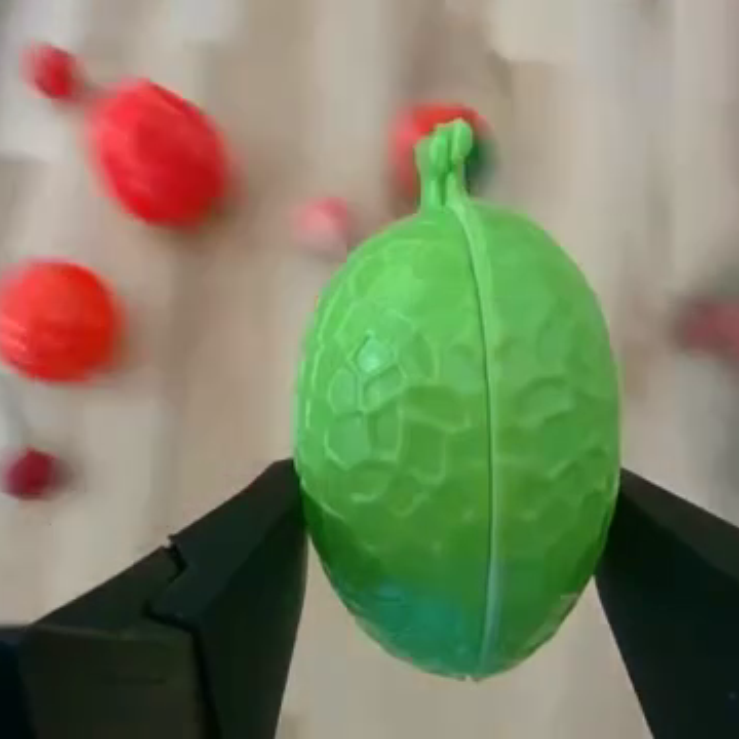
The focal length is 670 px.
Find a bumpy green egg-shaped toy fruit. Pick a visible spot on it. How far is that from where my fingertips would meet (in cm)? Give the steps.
Where the fingertips would meet: at (446, 493), depth: about 11.0 cm
Bumpy green egg-shaped toy fruit: at (456, 411), depth: about 7.8 cm
Ahead = object depth - fingertip depth = 7.8 - 11.0 = -3.2 cm
Right of the fingertips: about -0.2 cm
Down from the fingertips: about -1.5 cm
Total distance = sqrt(ahead^2 + right^2 + down^2) = sqrt((-3.2)^2 + (-0.2)^2 + (-1.5)^2) = 3.5 cm
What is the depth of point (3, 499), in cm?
30.1
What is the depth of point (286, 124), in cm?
33.4
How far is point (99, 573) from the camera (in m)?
0.29
